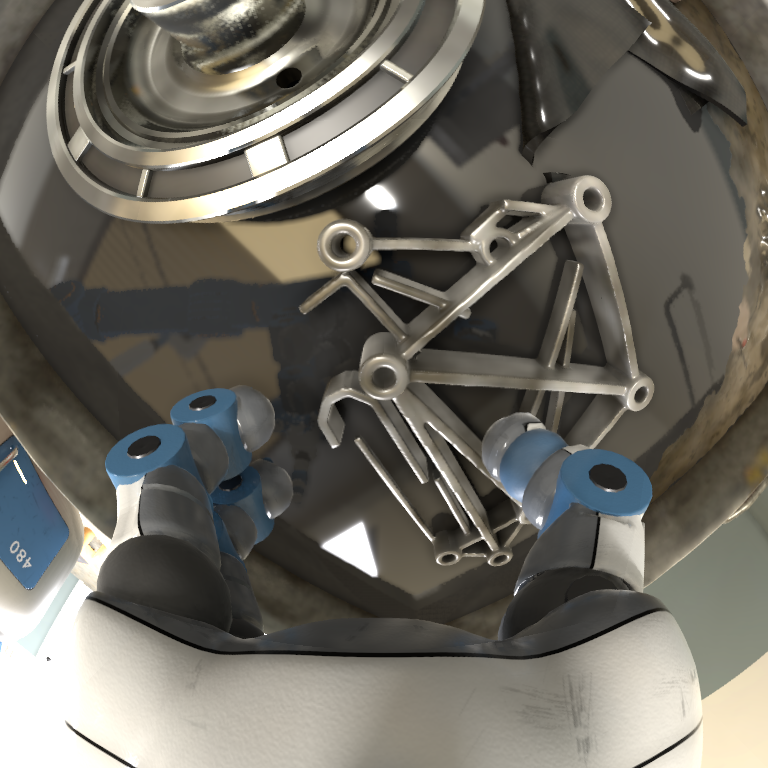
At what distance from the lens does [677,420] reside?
14.8 centimetres

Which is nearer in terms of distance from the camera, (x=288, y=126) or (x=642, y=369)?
(x=288, y=126)

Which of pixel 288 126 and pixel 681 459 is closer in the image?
pixel 288 126

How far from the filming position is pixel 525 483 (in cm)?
8.8

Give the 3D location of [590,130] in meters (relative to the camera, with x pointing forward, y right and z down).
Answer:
(0.091, 0.083, -0.102)

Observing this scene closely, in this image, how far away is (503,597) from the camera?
214 millimetres

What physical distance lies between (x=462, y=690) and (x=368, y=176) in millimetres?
133

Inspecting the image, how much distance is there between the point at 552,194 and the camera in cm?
9.7

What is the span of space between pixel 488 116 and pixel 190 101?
0.11 m

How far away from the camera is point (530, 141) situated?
9.2 cm

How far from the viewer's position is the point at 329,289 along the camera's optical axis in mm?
110

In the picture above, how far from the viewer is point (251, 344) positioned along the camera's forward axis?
13.2 cm

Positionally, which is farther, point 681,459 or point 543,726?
point 681,459

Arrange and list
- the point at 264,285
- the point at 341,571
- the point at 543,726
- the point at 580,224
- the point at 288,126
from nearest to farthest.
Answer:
1. the point at 543,726
2. the point at 288,126
3. the point at 580,224
4. the point at 264,285
5. the point at 341,571

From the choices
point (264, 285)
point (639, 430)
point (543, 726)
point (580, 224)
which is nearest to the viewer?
point (543, 726)

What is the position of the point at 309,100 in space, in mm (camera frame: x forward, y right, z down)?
(63, -19, -72)

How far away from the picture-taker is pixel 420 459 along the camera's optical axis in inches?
5.68

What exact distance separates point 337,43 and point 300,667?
146mm

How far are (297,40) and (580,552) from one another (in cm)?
16.1

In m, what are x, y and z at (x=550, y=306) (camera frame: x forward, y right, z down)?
(0.124, 0.068, -0.032)

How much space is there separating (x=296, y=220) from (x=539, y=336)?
106 mm

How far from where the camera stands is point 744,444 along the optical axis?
0.451 ft

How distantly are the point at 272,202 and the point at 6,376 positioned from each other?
0.19 m
